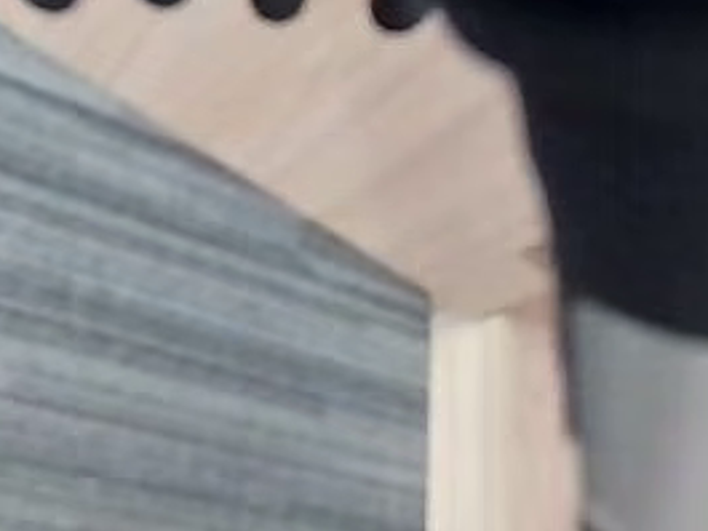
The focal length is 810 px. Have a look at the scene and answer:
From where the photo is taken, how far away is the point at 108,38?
1.342 feet

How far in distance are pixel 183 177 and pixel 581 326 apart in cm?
49.4

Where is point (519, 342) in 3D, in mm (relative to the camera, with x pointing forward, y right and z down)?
(562, 108, 49)

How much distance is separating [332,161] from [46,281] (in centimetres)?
17.8

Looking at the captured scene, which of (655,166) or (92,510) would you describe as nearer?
(655,166)

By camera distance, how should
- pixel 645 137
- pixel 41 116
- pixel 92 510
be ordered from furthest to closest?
pixel 41 116 > pixel 92 510 > pixel 645 137

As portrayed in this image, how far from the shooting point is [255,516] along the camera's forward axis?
0.486 meters

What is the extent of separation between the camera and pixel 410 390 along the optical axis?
22.89 inches

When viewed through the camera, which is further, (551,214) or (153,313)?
(153,313)

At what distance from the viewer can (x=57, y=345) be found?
44.5cm

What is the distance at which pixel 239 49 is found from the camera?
1.286 feet

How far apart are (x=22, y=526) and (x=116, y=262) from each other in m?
0.154

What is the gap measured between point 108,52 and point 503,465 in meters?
0.345

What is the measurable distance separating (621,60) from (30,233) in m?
0.459

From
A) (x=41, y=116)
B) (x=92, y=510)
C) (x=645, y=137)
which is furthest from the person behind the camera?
(x=41, y=116)

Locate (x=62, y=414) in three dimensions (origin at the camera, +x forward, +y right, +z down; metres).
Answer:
(0.437, -0.161, 0.081)

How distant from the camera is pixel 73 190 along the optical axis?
476 mm

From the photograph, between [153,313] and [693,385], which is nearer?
[693,385]

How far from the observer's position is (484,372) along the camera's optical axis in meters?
0.560

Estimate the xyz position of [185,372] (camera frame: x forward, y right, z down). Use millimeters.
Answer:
(486, -103, 63)

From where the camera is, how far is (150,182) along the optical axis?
50.8cm

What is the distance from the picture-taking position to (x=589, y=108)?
45 millimetres

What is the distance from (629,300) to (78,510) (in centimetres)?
43.4
